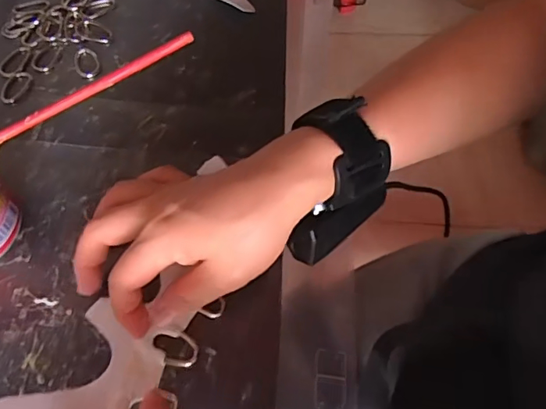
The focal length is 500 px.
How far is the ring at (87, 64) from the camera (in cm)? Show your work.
Edge pixels: (88, 48), (88, 80)
Physical span ≈ 2.7 cm
Apparent span = 80 - 48 = 32 px
Distance from the camera = focal length * physical span / apparent span = 500 * 2.7 / 32 = 42.2 cm
